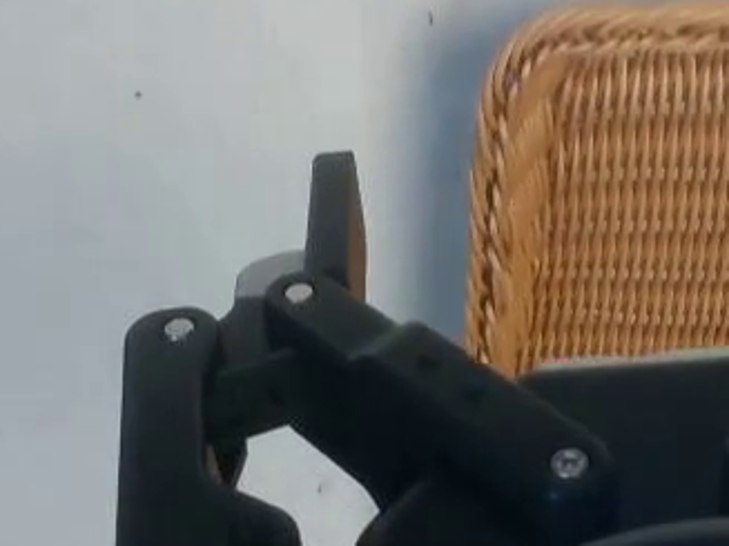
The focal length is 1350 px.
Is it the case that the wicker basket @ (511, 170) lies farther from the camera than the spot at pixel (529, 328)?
No

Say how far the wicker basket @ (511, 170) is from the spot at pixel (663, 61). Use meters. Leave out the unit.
0.073

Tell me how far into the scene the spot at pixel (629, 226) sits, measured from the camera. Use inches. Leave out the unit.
21.4

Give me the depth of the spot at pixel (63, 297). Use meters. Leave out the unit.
0.572

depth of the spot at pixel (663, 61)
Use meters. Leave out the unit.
0.501

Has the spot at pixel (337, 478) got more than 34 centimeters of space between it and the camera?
Yes

